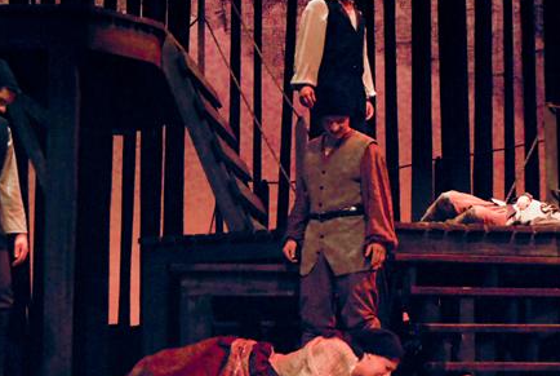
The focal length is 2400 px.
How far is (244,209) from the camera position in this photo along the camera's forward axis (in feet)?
57.9

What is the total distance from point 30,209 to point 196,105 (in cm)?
887

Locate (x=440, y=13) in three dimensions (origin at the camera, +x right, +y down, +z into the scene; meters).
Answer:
(1.34, -1.46, 20.07)

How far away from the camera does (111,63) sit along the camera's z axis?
1624 cm

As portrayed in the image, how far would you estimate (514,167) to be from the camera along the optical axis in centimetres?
2364

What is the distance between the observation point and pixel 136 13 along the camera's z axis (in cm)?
1839

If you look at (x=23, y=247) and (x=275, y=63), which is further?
(x=275, y=63)

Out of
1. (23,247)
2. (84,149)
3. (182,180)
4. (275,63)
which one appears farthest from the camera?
(275,63)

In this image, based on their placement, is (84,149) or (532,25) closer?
(84,149)

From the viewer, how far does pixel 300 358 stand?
12.9 meters

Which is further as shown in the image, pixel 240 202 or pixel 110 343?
pixel 110 343

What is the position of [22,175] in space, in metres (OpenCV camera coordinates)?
(-1.97, -0.10, 18.37)

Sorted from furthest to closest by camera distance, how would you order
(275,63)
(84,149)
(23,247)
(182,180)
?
(275,63) → (182,180) → (84,149) → (23,247)

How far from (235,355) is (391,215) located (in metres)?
1.37

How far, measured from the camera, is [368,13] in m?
21.2

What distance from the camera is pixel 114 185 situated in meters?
26.8

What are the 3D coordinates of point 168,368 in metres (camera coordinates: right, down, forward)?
(-0.60, 0.97, 12.92)

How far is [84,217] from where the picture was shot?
1626cm

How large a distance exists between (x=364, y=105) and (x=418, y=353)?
5.33ft

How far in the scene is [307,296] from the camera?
13678mm

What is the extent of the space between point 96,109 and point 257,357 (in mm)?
5217

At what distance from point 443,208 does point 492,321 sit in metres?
1.51

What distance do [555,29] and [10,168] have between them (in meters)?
7.25
